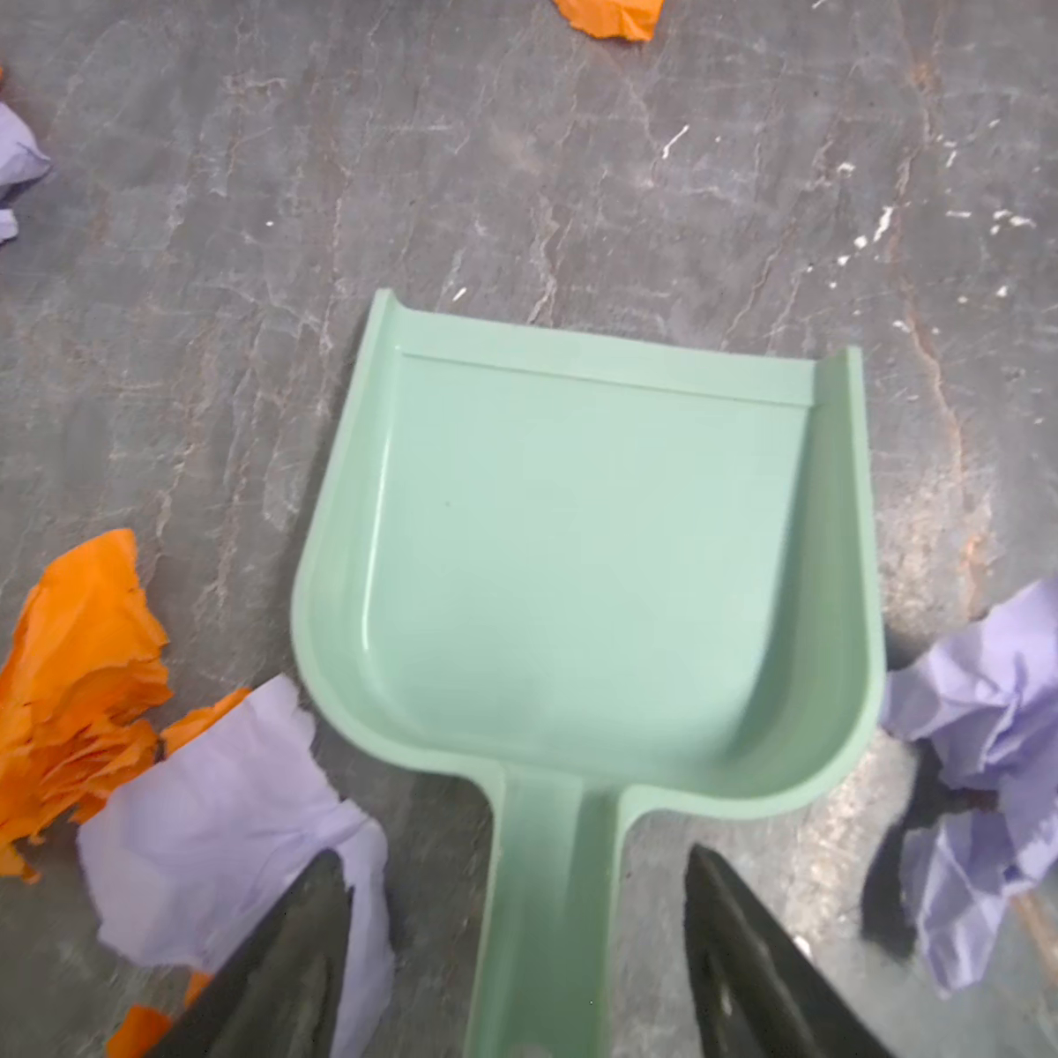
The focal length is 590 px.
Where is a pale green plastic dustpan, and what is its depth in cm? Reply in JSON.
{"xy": [587, 600], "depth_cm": 16.7}
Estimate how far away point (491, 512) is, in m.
0.174
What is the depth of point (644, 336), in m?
0.188
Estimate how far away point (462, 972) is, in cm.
14.9
